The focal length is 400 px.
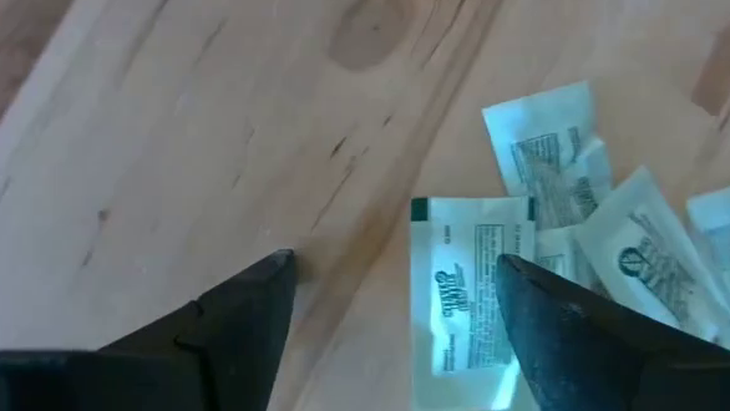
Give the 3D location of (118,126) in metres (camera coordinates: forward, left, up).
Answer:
(0.095, 0.058, 0.019)

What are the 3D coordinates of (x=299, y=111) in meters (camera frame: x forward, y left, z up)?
(0.103, 0.017, 0.024)

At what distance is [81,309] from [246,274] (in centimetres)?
4.3

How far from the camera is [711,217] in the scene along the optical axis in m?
0.13

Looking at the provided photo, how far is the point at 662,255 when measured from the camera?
0.12 m

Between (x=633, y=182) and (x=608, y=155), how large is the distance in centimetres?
1.2

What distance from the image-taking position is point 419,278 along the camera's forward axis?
0.11 meters

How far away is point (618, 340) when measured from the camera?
0.06m

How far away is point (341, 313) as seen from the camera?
0.355 feet

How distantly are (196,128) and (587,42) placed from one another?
0.11 metres

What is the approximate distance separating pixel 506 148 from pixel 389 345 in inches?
2.52

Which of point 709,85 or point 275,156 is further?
point 709,85

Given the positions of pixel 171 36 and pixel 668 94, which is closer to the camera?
pixel 171 36

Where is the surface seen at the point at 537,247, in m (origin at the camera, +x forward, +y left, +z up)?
(0.114, -0.049, -0.012)

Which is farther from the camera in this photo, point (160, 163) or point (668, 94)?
point (668, 94)

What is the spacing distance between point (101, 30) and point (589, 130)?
0.13m

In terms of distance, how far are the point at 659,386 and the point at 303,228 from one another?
0.255 feet

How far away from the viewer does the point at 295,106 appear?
0.10 m

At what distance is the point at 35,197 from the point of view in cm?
9.2

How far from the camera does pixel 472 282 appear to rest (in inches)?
4.44

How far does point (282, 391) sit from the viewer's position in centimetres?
10.7
